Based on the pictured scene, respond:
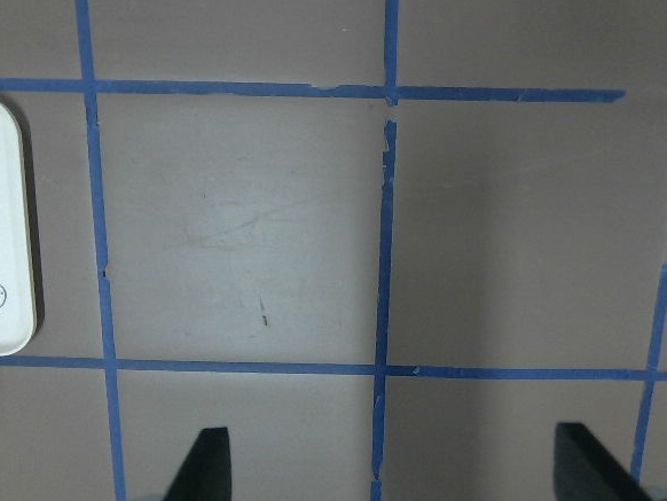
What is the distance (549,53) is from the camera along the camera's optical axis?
40.7 centimetres

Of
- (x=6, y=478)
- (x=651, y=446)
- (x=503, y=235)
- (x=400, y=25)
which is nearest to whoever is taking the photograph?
(x=400, y=25)

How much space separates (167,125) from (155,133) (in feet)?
0.04

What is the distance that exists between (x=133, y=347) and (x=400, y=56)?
13.26 inches

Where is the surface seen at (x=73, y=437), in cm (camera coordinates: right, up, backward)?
(-24.1, -17.3, -50.1)

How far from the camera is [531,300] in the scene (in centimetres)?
45.4

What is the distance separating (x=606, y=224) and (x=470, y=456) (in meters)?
0.24

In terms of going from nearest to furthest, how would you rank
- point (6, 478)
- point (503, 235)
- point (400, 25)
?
point (400, 25), point (503, 235), point (6, 478)

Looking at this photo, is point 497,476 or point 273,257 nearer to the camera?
point 273,257

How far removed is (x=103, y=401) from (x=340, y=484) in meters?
0.23

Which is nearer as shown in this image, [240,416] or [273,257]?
[273,257]

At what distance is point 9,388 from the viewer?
49.1 cm

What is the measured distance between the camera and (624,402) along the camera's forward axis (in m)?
0.47

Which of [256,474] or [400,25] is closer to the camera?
[400,25]

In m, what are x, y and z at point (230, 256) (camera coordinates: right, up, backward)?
(-0.087, -0.005, -0.455)

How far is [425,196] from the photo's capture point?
1.434 feet

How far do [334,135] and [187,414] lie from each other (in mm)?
284

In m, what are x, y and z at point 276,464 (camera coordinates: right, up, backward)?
(-0.053, -0.200, -0.500)

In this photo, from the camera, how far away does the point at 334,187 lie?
1.437ft

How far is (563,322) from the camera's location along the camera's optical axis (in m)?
0.46

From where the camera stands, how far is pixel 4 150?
1.436ft

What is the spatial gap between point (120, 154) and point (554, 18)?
35.8 cm

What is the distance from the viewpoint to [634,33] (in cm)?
40.1
